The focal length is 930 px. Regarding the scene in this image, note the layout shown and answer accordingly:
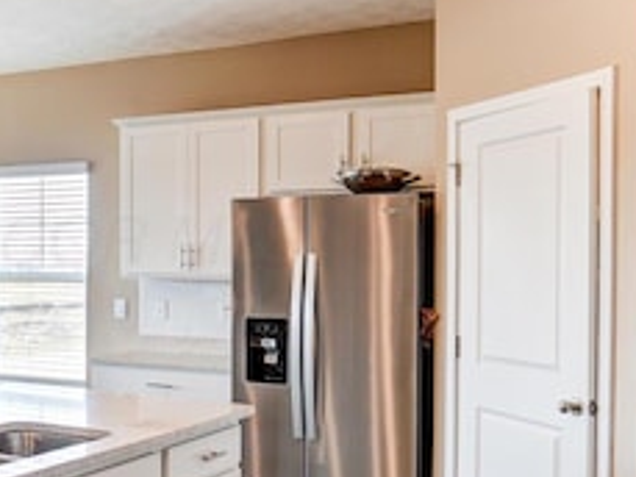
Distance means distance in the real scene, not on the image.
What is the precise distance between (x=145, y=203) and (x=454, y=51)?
1.97 m

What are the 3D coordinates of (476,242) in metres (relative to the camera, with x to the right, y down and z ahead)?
(0.61, 0.02, 3.95)

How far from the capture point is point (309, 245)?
4449 millimetres

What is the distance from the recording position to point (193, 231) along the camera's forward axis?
16.8 feet

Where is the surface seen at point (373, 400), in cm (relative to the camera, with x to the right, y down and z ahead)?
(23, 73, 430)

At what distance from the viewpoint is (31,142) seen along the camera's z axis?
587cm

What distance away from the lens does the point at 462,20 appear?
4100 mm

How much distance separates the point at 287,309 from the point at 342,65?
4.87ft

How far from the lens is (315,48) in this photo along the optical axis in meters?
5.25

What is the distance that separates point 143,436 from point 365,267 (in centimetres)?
191

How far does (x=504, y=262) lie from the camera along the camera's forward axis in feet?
12.5

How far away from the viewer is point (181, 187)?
5140 mm

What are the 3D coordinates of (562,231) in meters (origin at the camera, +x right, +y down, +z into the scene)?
(0.83, -0.02, 3.54)

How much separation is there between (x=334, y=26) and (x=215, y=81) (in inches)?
31.7

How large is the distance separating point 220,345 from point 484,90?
7.23ft

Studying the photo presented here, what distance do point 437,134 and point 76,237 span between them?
2543 millimetres

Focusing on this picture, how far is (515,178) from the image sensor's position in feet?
12.4

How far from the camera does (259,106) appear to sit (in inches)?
208
